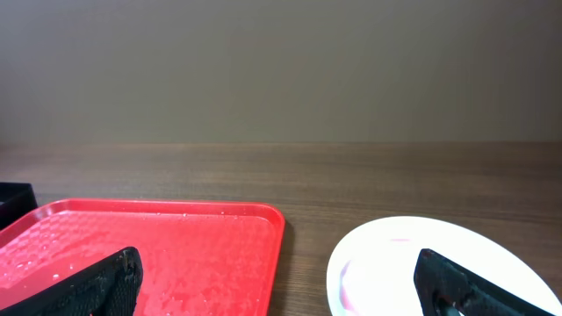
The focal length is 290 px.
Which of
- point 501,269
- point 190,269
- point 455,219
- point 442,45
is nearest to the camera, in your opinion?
point 501,269

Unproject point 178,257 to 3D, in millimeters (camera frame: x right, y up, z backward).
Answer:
(-121, -122, -343)

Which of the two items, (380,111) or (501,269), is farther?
(380,111)

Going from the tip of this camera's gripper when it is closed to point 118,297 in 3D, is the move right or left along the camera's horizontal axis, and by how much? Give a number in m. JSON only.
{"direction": "left", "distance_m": 0.046}

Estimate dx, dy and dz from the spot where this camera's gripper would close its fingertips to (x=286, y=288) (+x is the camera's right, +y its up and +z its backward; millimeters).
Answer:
(9, -101, -200)

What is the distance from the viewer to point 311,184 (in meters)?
0.467

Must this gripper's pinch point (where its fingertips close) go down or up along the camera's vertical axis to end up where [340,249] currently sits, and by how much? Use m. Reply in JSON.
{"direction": "down", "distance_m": 0.063}

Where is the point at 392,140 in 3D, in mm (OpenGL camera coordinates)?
(233, 35, -584)

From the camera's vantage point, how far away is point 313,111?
0.587 m

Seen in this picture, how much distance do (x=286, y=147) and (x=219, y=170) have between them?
151 mm

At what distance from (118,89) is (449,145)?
71.4cm

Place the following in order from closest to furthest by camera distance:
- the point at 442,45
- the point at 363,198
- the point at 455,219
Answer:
the point at 455,219 → the point at 363,198 → the point at 442,45

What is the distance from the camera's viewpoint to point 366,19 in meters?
0.495

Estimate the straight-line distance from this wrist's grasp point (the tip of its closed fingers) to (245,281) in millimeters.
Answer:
234

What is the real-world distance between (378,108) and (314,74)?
0.142 m

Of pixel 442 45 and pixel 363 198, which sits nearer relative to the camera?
pixel 363 198

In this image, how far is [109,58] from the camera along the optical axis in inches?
24.19

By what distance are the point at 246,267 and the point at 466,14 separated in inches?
20.52

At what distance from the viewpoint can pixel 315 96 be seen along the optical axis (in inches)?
22.55

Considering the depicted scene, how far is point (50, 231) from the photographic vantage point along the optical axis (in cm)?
41.3

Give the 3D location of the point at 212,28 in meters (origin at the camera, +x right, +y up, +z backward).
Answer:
(-0.128, 0.248, -0.548)

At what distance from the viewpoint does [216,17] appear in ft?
1.764

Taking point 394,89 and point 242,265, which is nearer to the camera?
point 242,265

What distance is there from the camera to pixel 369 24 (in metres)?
0.497

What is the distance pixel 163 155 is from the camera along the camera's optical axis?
625mm

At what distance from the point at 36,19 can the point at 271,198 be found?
25.28 inches

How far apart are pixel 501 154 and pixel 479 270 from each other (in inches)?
12.54
